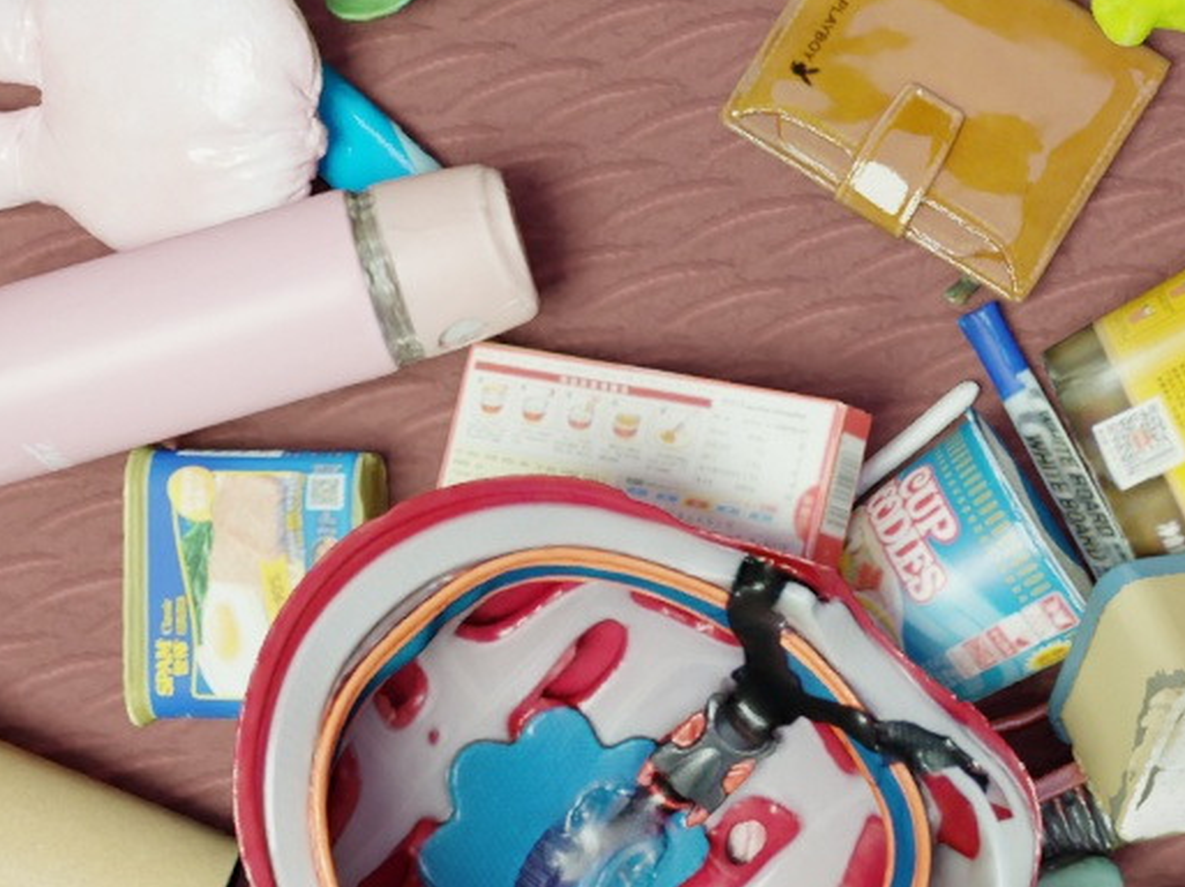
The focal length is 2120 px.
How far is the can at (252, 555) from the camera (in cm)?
76.5
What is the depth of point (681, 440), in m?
0.73
